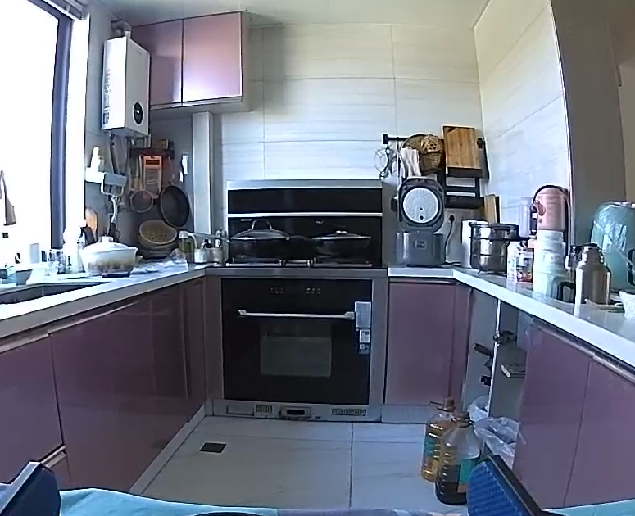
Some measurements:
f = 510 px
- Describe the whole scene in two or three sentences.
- This is a U-shaped kitchen with glossy purple-toned cabinets and light countertops. A black stove unit with two covered pans stands against the far wall, and various cookware and containers line the counters on both sides. Bright light comes in through a window on the left.
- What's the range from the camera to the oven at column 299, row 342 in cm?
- 246 centimetres
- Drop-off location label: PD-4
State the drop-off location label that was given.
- Label PD-4
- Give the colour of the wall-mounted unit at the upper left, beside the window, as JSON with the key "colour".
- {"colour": "white"}
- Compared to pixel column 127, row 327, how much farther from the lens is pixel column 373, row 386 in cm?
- 83 centimetres
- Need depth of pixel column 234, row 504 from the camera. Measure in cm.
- 163 centimetres
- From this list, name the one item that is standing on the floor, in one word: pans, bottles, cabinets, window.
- Bottles
